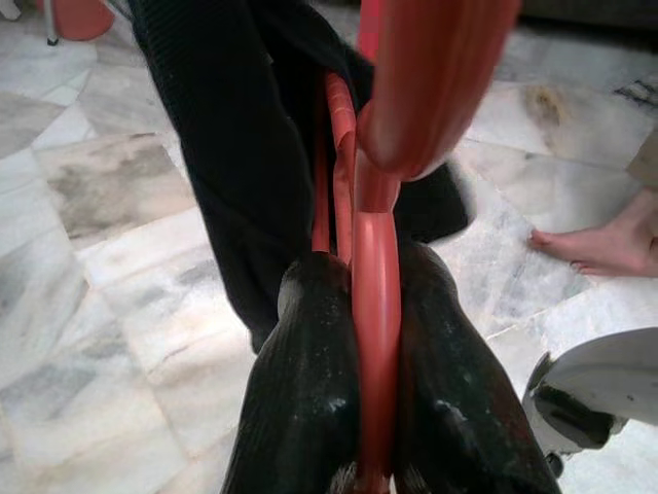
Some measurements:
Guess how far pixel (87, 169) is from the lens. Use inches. Approx. 42.2 inches.
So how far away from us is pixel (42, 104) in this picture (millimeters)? Approx. 1186 millimeters.
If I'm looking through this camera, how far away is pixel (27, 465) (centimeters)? Approx. 76.9 centimeters.
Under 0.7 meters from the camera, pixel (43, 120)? No.
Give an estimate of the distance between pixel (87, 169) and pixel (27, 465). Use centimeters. Approx. 68.4 centimeters.
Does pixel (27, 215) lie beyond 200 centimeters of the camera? No.
